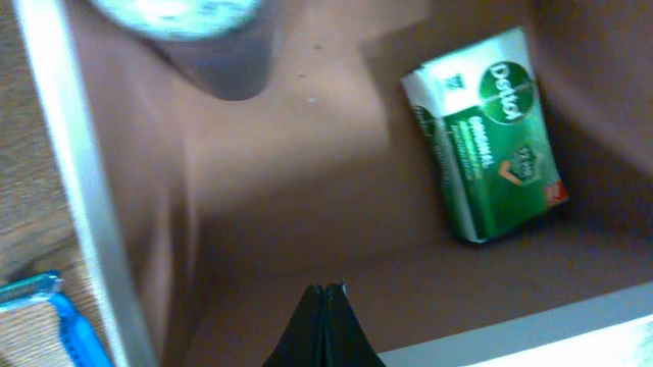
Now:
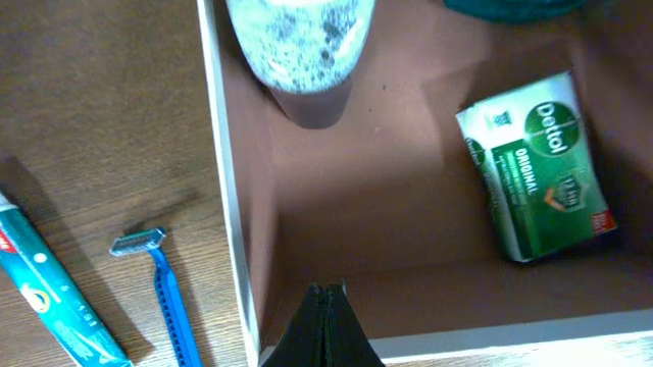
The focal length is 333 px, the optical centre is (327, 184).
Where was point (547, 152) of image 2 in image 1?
[502, 119]
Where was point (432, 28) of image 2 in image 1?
out of view
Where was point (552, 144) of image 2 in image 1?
[507, 110]
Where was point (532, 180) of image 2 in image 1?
[487, 153]
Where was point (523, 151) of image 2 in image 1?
[478, 119]
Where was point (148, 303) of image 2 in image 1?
[56, 361]
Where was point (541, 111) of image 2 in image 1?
[495, 73]
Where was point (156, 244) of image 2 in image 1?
[49, 293]
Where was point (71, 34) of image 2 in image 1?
out of view
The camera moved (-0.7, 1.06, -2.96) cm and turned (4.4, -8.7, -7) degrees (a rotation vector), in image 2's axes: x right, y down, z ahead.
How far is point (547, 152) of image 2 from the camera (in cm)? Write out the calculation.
In image 1: (502, 119)
Lens distortion: small
With the camera's turn undone = (502, 119) rotated by (-4.4, 8.7, 7) degrees = (576, 167)
Parallax in x = 576 − 547 = 29 px
Pixels from centre = 576 − 327 = 249 px
Depth = (focal length × move right − pixels from centre × move ahead) / parallax = (333 × (-0.7) − 249 × (-2.96)) / 29 = (-233.1 − (-737.04)) / 29 = 503.94 / 29 = 17.4 cm
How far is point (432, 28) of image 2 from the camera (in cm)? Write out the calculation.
In image 1: out of view, so can't triangulate
Depth by eye ≈ 19.7 cm
